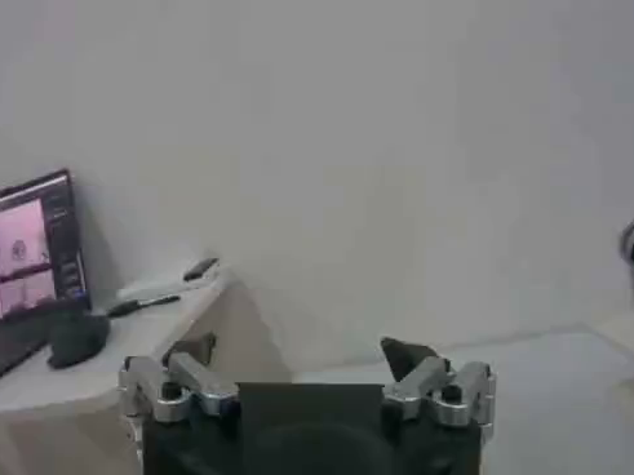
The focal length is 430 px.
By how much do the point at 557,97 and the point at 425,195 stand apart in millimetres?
206

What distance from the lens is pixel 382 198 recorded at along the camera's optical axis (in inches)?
25.79

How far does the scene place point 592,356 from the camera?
57.9 centimetres

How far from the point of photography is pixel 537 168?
2.006 ft

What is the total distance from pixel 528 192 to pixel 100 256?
0.719 m

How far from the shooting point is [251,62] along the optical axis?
0.640m

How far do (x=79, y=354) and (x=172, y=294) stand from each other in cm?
16.1

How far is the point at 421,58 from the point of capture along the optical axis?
602 mm

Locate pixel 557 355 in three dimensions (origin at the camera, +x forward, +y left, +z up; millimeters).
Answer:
(600, -320, -159)

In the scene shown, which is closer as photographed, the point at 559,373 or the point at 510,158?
the point at 559,373

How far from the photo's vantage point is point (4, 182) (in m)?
0.760

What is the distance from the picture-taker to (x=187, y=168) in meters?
0.695

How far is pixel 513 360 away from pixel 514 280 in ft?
0.376

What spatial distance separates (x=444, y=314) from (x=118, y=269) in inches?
22.61

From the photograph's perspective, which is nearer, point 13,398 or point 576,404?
point 13,398

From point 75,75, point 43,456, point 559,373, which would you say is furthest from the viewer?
point 43,456

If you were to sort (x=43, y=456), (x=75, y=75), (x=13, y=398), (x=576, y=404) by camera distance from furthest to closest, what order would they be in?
(x=43, y=456)
(x=75, y=75)
(x=576, y=404)
(x=13, y=398)

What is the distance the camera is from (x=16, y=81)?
2.333 ft

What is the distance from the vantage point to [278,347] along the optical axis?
29.23 inches

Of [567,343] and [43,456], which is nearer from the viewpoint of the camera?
[567,343]

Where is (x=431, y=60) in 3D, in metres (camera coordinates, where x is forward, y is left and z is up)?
(0.600, -0.156, 0.244)

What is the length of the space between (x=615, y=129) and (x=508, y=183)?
0.458ft

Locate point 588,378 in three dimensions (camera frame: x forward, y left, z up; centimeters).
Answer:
(54.3, -32.6, -17.1)
